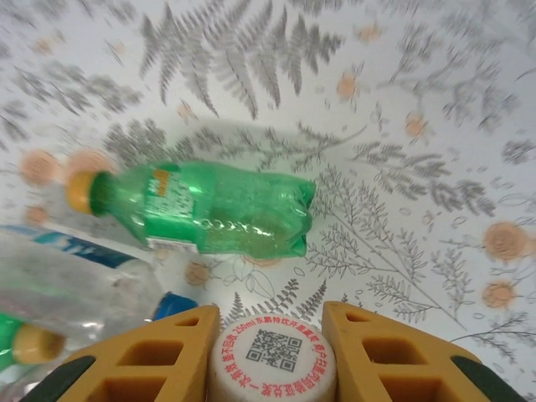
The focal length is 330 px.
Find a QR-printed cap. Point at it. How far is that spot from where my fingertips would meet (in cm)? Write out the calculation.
Where the fingertips would meet: pixel (270, 320), depth ~ 9.4 cm
QR-printed cap: pixel (272, 368), depth ~ 6.9 cm
Forward = object depth - fingertip depth = 6.9 - 9.4 = -2.5 cm
Right of the fingertips ~ 0.0 cm
Down from the fingertips ~ 0.1 cm
Distance = sqrt(forward**2 + right**2 + down**2) = sqrt((-2.5)**2 + 0.0**2 + 0.1**2) = 2.5 cm
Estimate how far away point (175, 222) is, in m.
0.19
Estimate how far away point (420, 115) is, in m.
0.24
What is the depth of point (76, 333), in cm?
21.3
